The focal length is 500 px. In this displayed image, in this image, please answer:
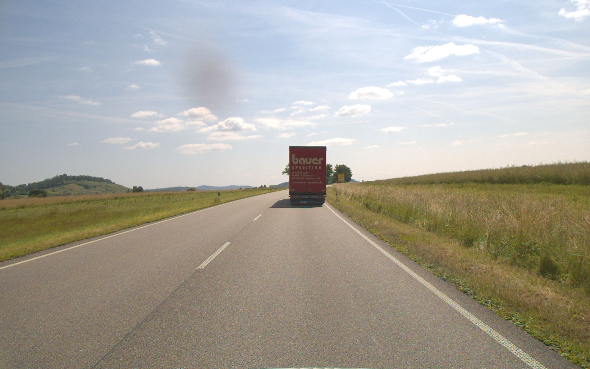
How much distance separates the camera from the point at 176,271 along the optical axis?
8921 mm

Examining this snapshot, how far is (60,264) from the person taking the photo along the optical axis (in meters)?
10.2

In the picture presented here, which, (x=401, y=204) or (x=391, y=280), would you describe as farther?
(x=401, y=204)

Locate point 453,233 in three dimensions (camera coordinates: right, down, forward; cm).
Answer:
(458, 136, 1444)

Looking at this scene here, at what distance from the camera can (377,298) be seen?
270 inches

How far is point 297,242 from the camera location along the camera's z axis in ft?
43.6

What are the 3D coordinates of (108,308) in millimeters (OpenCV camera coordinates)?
(-2312, 1461, 6258)

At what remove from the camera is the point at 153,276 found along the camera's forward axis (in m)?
8.51

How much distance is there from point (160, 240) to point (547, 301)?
1056 cm

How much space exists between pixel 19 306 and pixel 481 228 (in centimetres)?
1076

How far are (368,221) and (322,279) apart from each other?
12904 mm

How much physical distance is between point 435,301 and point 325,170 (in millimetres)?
27203

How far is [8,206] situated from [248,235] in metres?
67.3

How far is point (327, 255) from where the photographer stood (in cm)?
1101

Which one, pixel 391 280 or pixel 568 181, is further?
pixel 568 181

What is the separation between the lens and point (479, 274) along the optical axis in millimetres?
8296

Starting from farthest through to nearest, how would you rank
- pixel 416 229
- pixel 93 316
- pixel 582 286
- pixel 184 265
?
pixel 416 229 > pixel 184 265 > pixel 582 286 > pixel 93 316

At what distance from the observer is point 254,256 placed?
10.7 metres

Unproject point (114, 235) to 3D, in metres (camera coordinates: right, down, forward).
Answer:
(-5.78, 1.54, 16.11)

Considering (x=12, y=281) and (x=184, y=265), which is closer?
(x=12, y=281)

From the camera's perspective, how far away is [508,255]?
10436mm

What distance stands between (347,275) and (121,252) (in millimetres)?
6048

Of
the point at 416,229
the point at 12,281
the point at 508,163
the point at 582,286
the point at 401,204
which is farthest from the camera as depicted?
the point at 508,163
